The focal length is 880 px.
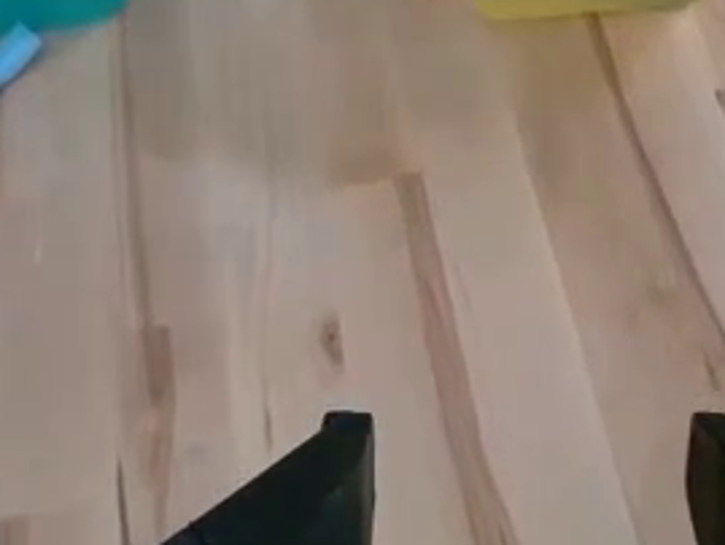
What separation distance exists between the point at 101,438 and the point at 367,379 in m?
0.100

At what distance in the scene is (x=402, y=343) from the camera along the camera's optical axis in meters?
0.334

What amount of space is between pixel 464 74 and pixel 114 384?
19.6 centimetres

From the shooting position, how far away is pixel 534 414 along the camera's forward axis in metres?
0.314

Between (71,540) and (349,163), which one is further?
(349,163)

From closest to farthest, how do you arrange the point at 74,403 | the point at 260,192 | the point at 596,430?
the point at 596,430, the point at 74,403, the point at 260,192

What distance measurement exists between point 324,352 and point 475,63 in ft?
0.491

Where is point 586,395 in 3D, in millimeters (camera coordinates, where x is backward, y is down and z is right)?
(-315, 45, 83)

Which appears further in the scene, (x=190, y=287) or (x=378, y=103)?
(x=378, y=103)

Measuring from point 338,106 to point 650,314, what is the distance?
0.163m

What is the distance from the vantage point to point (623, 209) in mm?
348

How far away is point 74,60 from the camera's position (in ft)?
1.388

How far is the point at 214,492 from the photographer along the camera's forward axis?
0.318 m

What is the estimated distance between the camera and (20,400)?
34.6cm

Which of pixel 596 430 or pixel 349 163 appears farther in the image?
pixel 349 163

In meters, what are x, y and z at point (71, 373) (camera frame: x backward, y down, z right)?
(-0.348, 0.039, -0.109)

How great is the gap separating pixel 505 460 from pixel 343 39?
8.23 inches

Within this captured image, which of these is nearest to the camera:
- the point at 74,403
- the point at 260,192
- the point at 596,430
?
the point at 596,430

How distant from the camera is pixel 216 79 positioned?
0.407 metres

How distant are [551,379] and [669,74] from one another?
0.502 feet

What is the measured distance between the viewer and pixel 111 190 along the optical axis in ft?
1.266

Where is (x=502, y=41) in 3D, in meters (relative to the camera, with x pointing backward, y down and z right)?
(-0.397, -0.104, 0.064)

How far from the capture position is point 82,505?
1.059ft
